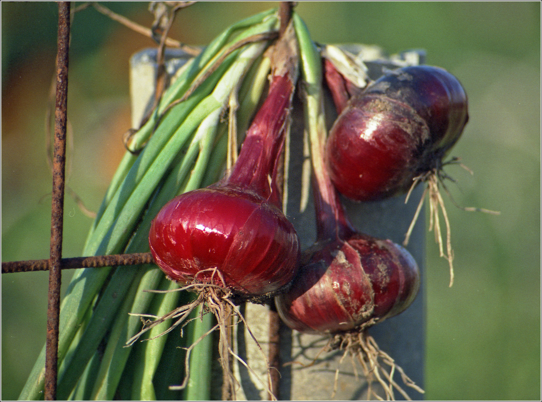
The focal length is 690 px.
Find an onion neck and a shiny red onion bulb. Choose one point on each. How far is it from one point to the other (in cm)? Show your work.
Onion neck: at (270, 125), depth ≈ 35.9 cm
Shiny red onion bulb: at (235, 216), depth ≈ 30.6 cm
Difference across the image ≈ 4.9 cm
Depth difference = 35.9 − 30.6 = 5.3 cm
Total distance = √(difference across the image² + depth difference²) = √(4.9² + 5.3²) = 7.2 cm
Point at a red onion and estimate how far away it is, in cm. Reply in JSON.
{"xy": [348, 281], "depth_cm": 33.2}
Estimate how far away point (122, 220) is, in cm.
35.2
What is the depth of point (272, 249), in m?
0.31
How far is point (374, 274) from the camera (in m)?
0.34
